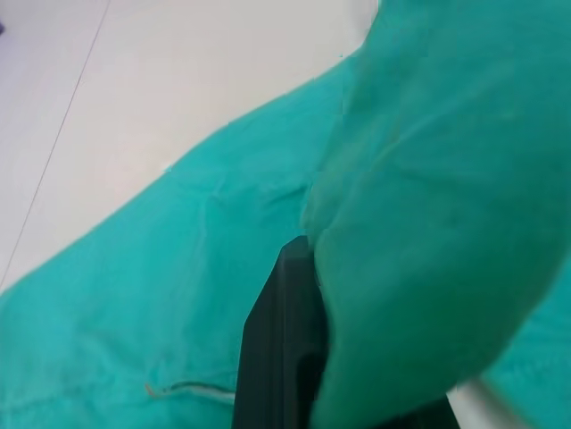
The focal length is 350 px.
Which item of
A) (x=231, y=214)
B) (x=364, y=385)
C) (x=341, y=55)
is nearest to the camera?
(x=364, y=385)

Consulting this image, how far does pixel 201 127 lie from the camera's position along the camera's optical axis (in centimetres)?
21.8

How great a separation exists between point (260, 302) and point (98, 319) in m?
0.15

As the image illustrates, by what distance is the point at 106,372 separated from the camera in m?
0.17

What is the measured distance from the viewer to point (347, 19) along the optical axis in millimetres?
228

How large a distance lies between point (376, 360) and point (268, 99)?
17.7 cm

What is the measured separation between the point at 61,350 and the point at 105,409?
4.6 centimetres

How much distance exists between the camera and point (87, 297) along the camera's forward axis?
0.19 m

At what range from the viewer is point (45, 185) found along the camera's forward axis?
0.24 m

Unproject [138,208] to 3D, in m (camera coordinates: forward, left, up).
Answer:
(0.204, 0.086, 0.005)

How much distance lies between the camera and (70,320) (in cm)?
18.6

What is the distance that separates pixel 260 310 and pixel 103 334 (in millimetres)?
144

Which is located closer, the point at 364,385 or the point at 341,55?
the point at 364,385

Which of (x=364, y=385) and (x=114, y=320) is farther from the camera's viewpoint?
(x=114, y=320)

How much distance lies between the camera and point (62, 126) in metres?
0.27

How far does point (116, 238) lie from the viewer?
0.659 feet

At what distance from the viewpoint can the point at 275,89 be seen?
0.21 m

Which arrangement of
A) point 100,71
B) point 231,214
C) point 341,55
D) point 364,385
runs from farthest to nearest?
point 100,71
point 341,55
point 231,214
point 364,385

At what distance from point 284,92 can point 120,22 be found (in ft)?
0.77

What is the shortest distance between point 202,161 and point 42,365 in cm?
13.5

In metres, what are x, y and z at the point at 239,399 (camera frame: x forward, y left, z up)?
(0.060, 0.008, -0.031)

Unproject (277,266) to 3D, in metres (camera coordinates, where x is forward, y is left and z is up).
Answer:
(0.073, 0.002, -0.010)
